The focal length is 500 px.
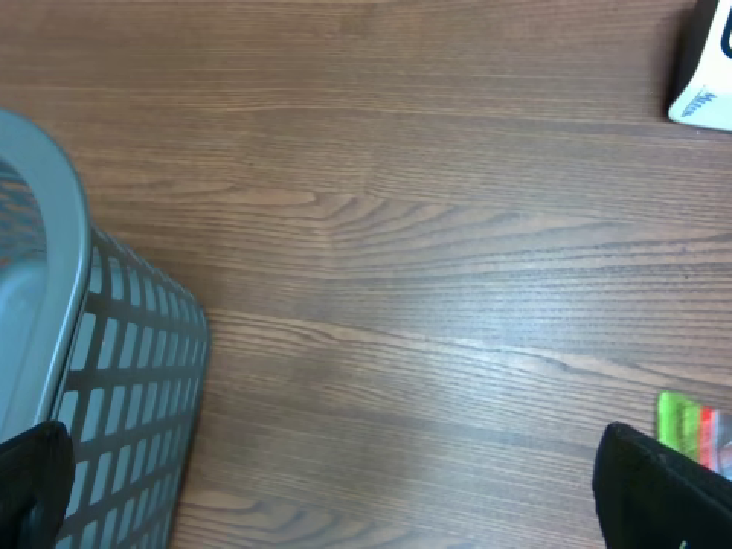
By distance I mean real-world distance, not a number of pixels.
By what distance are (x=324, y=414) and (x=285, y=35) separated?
0.39 metres

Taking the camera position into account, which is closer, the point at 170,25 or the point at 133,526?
the point at 133,526

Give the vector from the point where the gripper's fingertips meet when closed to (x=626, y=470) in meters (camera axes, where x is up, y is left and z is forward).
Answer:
(0.004, -0.048, -0.017)

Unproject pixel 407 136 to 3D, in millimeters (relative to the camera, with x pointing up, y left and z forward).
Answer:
(133, -39, 482)

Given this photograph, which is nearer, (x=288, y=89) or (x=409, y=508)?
(x=409, y=508)

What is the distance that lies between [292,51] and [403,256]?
24.9 cm

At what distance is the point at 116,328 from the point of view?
25.4 centimetres

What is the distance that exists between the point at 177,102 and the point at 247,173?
4.59 inches

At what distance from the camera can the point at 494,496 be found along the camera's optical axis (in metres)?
0.42

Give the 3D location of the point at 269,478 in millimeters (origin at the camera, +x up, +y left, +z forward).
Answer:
(-181, 87, 432)

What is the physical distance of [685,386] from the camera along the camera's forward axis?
0.42 metres

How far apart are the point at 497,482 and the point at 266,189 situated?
33.6cm

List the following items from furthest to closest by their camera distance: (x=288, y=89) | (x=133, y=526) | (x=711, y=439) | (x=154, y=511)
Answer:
(x=288, y=89) → (x=711, y=439) → (x=154, y=511) → (x=133, y=526)

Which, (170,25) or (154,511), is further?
(170,25)

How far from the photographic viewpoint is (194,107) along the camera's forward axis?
50.7 centimetres

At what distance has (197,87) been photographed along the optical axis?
51.2cm

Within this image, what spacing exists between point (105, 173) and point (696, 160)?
56.7cm

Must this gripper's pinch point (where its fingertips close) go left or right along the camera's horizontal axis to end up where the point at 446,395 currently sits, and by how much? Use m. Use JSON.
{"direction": "right", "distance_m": 0.077}

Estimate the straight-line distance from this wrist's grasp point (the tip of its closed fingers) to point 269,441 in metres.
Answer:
0.37

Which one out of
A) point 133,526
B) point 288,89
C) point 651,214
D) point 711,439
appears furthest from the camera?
point 288,89

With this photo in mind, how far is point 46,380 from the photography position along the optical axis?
17.7cm

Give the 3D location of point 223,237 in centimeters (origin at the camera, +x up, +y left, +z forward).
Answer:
(3.7, 14.1, 47.7)

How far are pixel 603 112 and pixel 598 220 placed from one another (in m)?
0.10

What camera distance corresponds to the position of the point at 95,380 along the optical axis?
237 millimetres

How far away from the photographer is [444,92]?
48.8 centimetres

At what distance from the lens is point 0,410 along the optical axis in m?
0.45

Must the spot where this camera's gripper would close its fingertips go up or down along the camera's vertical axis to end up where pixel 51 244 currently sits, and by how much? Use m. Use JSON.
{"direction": "up", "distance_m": 0.046}
